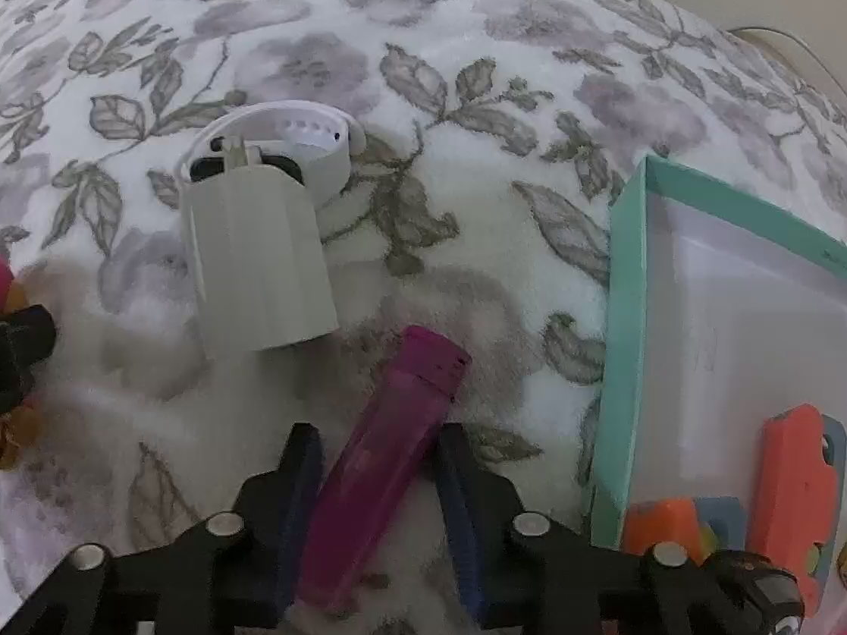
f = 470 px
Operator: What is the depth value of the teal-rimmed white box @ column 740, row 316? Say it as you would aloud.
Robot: Five inches
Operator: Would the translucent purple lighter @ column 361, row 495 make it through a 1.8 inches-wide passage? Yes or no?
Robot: Yes
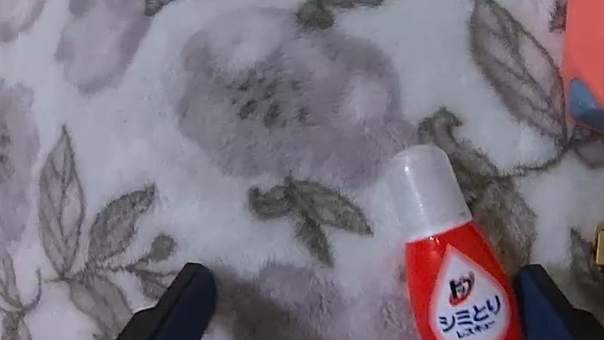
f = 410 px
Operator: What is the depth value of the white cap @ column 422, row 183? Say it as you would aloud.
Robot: Four inches
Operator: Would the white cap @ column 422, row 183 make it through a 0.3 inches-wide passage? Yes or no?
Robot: No
